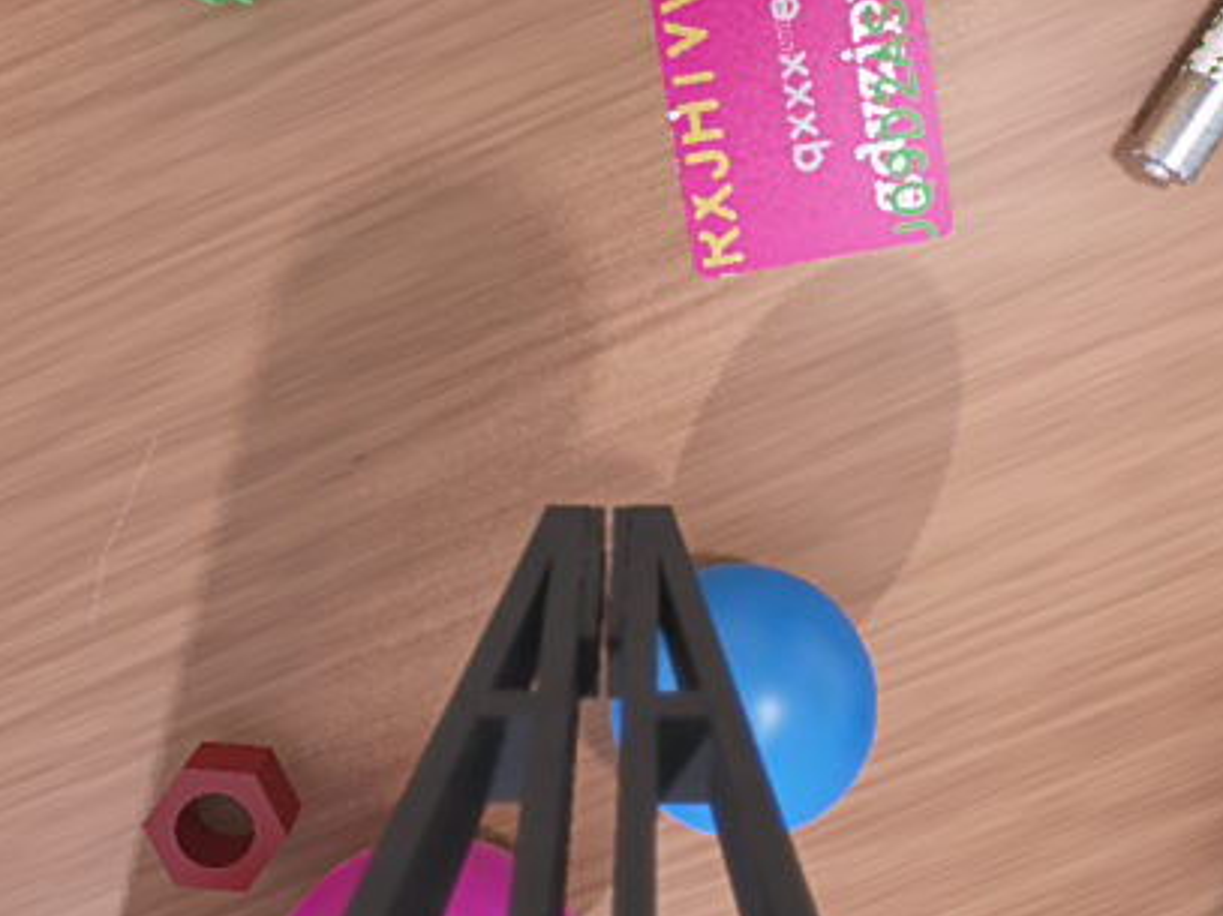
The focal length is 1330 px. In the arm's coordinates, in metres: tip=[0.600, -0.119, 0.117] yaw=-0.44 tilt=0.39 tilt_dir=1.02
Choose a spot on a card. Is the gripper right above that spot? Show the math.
Card: pixel (791, 43)
Spot straight below the gripper: (608, 335)
Gap right in the picture ≈ 0.037 m
Gap up in the picture ≈ 0.060 m
Picture right, in the arm's axes = (cos(yaw), sin(yaw)) = (cos(-0.44), sin(-0.44)) = (0.905, -0.426)
Picture up, in the arm's axes = (-sin(yaw), cos(yaw)) = (0.426, 0.905)
Move = gap right × picture right + gap up × picture up = 0.037 × (0.905, -0.426) + 0.060 × (0.426, 0.905) = (0.059, 0.039) m
Goal = tip + move = (0.600, -0.119) + (0.059, 0.039) = (0.659, -0.080) m
Length of the move = √(0.059² + 0.039²) = 0.071 m
Lined up (within 0.02 m)? 0.071 ≥ 0.02, so no
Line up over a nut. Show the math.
Nut: pixel (208, 848)
Spot straight below the gripper: (608, 335)
Gap right in the picture ≈ -0.085 m
Gap up in the picture ≈ -0.108 m
Picture right, in the arm's axes = (cos(yaw), sin(yaw)) = (cos(-0.44), sin(-0.44)) = (0.905, -0.426)
Picture up, in the arm's axes = (-sin(yaw), cos(yaw)) = (0.426, 0.905)
Move = gap right × picture right + gap up × picture up = -0.085 × (0.905, -0.426) + (-0.108) × (0.426, 0.905) = (-0.123, -0.062) m
Goal = tip + move = (0.600, -0.119) + (-0.123, -0.062) = (0.477, -0.181) m
Length of the move = √((-0.123)² + (-0.062)²) = 0.138 m
Lined up to begin with (within 0.02 m)? 0.138 ≥ 0.02, so no
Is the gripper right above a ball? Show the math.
Ball: pixel (788, 686)
Spot straight below the gripper: (608, 335)
Gap right in the picture ≈ 0.031 m
Gap up in the picture ≈ -0.057 m
Picture right, in the arm's axes = (cos(yaw), sin(yaw)) = (cos(-0.44), sin(-0.44)) = (0.905, -0.426)
Picture up, in the arm's axes = (-sin(yaw), cos(yaw)) = (0.426, 0.905)
Move = gap right × picture right + gap up × picture up = 0.031 × (0.905, -0.426) + (-0.057) × (0.426, 0.905) = (0.004, -0.065) m
Goal = tip + move = (0.600, -0.119) + (0.004, -0.065) = (0.604, -0.184) m
Length of the move = √(0.004² + (-0.065)²) = 0.065 m
Lined up (within 0.02 m)? 0.065 ≥ 0.02, so no
